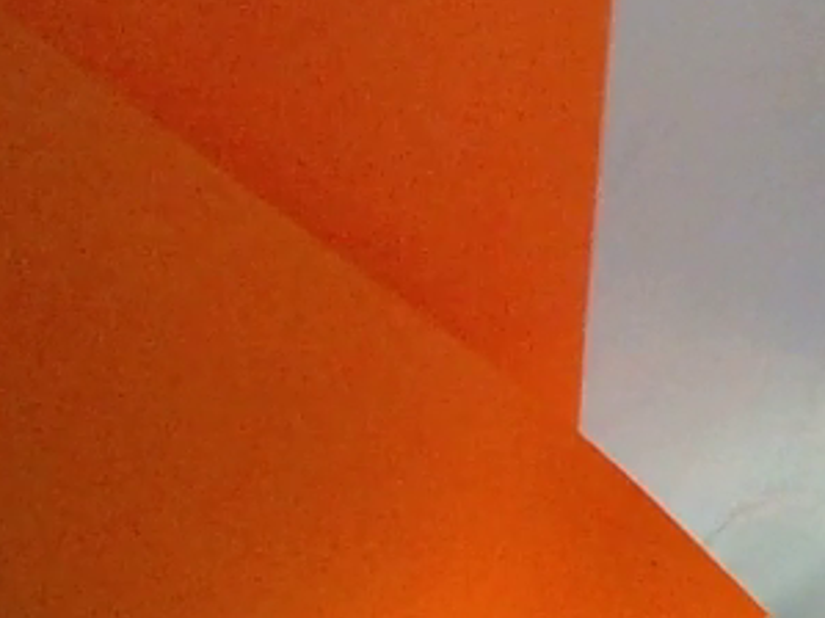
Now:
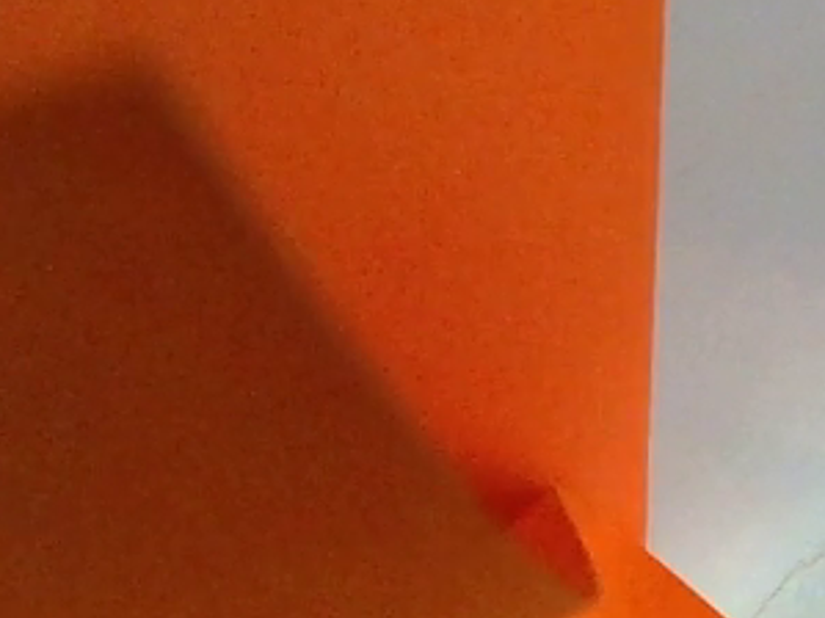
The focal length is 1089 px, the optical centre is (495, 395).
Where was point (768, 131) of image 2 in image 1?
[709, 132]
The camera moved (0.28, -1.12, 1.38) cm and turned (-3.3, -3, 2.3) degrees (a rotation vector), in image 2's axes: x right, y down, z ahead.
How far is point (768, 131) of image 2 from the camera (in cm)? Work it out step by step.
Same point in image 1: (709, 132)
Lens distortion: small
With the camera's turn undone = (709, 132) rotated by (3.3, 3, -2.3) degrees = (760, 51)
Disparity in y = 51 - 131 = -80 px
Pixels from centre = 51 - 395 = -344 px
Depth = (focal length × move down - pixels from centre × move ahead) / disparity = (1089 × (-1.12) - (-344) × 1.38) / (-80) = (-1219.68 - (-474.72)) / (-80) = -744.96 / (-80) = 9.3 cm
